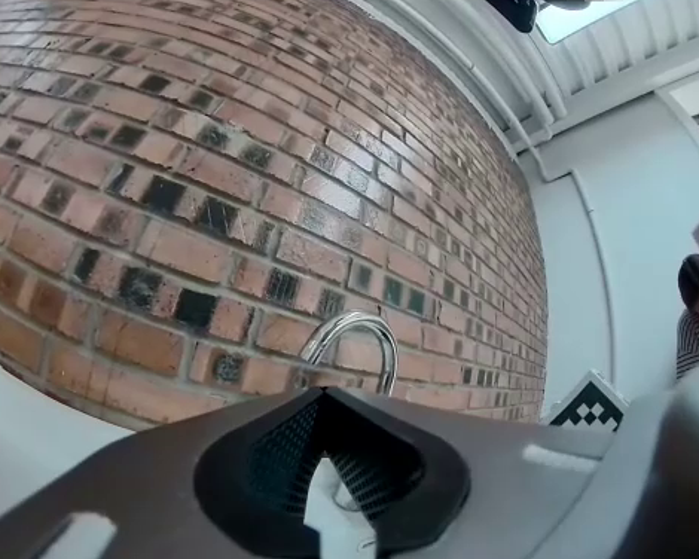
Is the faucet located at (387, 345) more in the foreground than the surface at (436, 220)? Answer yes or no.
Yes.
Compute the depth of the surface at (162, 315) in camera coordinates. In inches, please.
It's about 8.1 in away.
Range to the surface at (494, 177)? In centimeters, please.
The surface at (494, 177) sits about 90.2 cm away.
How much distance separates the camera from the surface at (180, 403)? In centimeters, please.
I'd say 19.8 cm.
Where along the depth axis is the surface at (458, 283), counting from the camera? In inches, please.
About 21.6 in from the camera.
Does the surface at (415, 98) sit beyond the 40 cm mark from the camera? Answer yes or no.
Yes.
